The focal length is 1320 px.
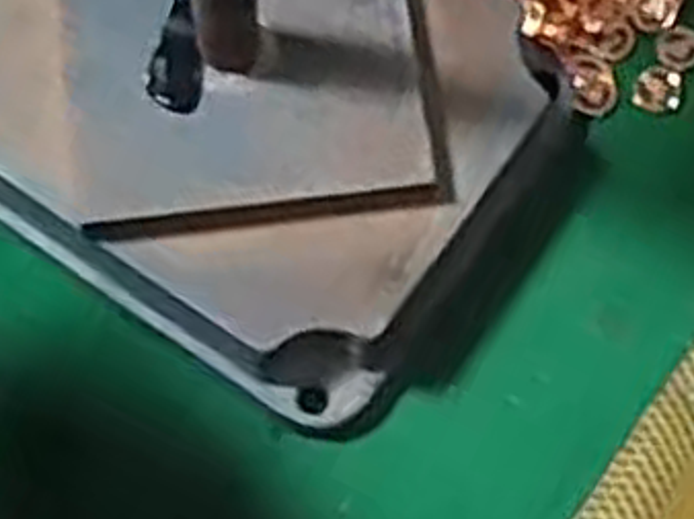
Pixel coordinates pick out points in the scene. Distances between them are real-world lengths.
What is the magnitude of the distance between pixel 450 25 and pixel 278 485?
0.380 feet

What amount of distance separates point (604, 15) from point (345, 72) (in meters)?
0.09

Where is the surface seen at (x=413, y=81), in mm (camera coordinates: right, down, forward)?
(15, -40, 300)

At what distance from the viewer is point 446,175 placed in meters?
0.30

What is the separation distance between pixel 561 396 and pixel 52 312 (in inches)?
4.96

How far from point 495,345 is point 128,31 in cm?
11.4

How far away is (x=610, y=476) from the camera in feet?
1.03

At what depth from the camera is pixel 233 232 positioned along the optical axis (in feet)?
0.97

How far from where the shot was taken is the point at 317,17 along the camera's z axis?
0.30 metres

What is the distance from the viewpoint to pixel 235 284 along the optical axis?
0.956 feet

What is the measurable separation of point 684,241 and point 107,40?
0.15 metres

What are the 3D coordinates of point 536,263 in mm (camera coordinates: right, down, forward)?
(47, 1, 329)

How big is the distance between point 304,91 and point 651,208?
96 mm

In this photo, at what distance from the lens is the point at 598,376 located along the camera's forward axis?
32.2cm

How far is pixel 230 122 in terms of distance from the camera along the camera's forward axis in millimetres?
295

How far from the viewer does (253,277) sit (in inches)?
11.50

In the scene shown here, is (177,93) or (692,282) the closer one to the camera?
(177,93)

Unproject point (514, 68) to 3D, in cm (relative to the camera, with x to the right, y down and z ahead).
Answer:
(3.9, -4.4, 31.3)

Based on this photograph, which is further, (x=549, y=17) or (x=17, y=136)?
(x=549, y=17)

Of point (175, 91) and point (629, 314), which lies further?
point (629, 314)

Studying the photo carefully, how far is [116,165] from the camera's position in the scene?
0.957 feet
